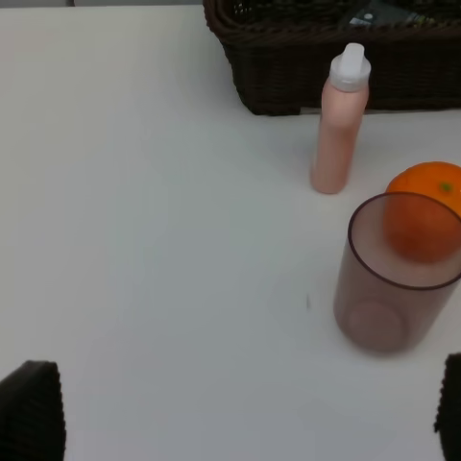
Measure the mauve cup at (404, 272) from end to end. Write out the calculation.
Actual span ≈ 10.5 cm
Endpoints: (389, 352), (419, 195)
Apparent span = √((419 − 389)² + (352 − 195)²) = 160 px
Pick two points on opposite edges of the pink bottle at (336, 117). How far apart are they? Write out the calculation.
Actual span ≈ 2.9 cm
Endpoints: (322, 114), (360, 123)
Apparent span = √((360 − 322)² + (123 − 114)²) = 39 px
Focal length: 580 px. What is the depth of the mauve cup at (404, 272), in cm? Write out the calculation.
Depth = focal length × actual span / apparent span = 580 × 10.5 / 160 = 38.1 cm
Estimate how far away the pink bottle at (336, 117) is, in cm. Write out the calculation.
Depth = focal length × actual span / apparent span = 580 × 2.9 / 39 = 43.1 cm
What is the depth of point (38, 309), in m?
0.423
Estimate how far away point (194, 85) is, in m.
0.564
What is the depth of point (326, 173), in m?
0.471
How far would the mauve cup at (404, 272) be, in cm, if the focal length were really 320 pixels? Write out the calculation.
Depth = focal length × actual span / apparent span = 320 × 10.5 / 160 = 21.0 cm
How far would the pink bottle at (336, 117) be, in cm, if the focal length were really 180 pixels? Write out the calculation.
Depth = focal length × actual span / apparent span = 180 × 2.9 / 39 = 13.4 cm
